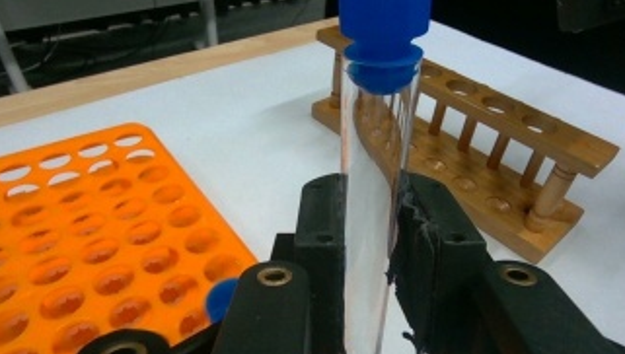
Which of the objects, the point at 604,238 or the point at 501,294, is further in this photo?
the point at 604,238

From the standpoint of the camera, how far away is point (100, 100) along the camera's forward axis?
46.3cm

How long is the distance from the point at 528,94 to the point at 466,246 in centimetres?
47.8

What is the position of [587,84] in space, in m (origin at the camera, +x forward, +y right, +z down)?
(0.513, 0.341, -0.115)

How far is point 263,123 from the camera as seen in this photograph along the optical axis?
405 millimetres

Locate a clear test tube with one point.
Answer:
(376, 205)

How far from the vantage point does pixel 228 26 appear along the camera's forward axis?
7.566 feet

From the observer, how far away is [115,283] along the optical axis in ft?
0.664

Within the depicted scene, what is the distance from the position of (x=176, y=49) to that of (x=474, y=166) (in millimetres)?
1925

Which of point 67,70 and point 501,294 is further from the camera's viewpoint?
point 67,70

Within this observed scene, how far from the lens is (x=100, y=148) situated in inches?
12.61

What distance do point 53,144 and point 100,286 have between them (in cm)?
12.8

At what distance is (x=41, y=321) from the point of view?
0.182m

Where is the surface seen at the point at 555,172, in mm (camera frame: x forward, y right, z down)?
(259, 153, -3)

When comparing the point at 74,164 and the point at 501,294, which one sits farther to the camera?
the point at 74,164

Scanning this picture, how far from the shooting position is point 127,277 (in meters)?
0.204

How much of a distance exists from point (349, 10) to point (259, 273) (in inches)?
1.76

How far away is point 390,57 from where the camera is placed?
2.53 inches
